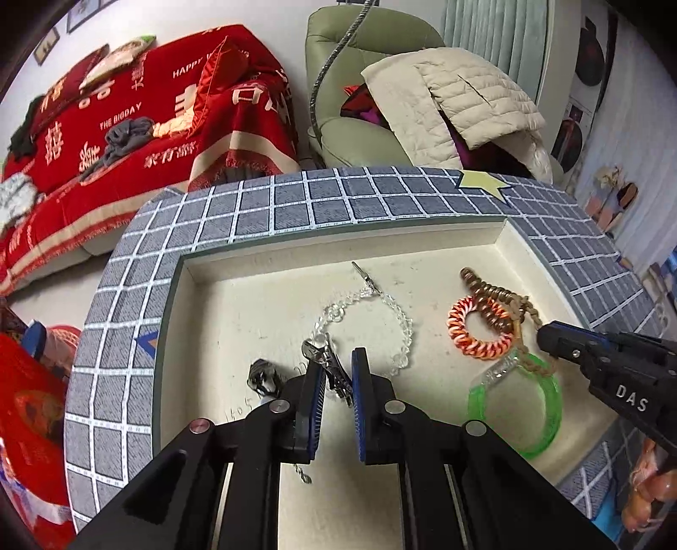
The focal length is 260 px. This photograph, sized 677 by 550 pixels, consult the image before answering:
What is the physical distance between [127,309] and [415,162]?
557 millimetres

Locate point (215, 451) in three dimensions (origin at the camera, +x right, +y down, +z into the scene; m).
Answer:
(-0.039, 0.050, 0.062)

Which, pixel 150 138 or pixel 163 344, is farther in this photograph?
pixel 150 138

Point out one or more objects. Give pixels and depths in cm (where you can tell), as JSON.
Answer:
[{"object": "clear bead bracelet", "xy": [372, 309]}, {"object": "small black clip", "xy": [262, 376], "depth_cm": 13.3}, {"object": "thin chain", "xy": [302, 473]}, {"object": "beige jacket", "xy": [457, 97], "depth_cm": 43.4}, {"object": "cream tray", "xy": [423, 243], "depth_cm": 21.2}, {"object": "red-covered sofa", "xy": [127, 118]}]

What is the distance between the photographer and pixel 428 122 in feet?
1.601

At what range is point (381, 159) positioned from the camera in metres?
0.502

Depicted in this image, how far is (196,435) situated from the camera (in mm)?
61

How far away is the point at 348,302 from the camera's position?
0.597 feet

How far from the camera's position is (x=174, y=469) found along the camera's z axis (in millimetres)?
48

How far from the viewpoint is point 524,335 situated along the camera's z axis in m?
0.168

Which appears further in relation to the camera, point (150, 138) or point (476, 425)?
point (150, 138)

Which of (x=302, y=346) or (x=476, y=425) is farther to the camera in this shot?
(x=302, y=346)

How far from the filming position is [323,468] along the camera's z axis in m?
0.115

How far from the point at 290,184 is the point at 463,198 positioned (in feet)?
0.708

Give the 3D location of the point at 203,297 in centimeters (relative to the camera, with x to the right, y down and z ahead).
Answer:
(-10.6, 0.6, 18.1)

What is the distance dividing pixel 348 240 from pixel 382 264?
0.034 m

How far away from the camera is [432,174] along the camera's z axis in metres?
0.319

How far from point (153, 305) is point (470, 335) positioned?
0.250 m
